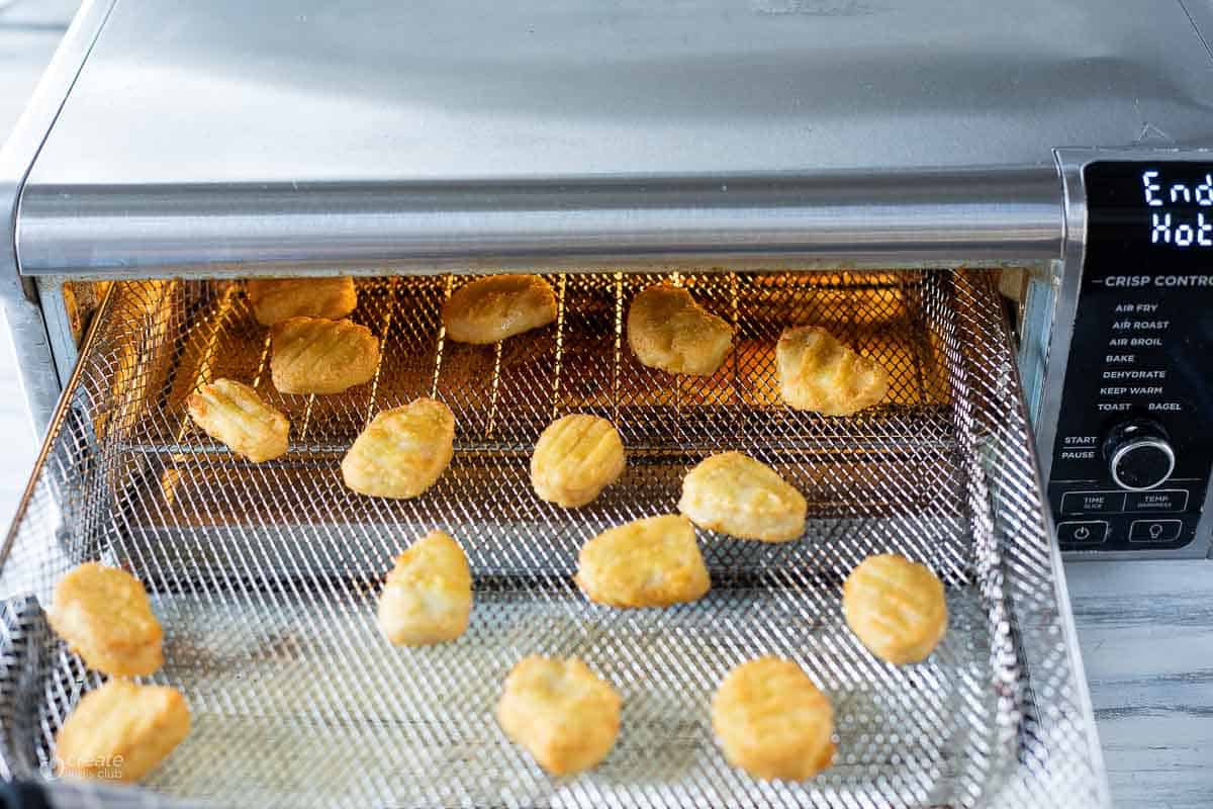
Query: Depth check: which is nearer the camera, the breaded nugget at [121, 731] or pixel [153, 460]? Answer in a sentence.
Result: Of the breaded nugget at [121, 731] and pixel [153, 460], the lower depth value goes to the breaded nugget at [121, 731].
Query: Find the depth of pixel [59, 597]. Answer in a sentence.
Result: The camera is separated from pixel [59, 597] by 67 centimetres.
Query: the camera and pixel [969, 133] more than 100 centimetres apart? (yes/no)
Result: No.
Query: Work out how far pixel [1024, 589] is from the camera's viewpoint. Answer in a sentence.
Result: Looking through the camera, pixel [1024, 589] is about 68 centimetres away.
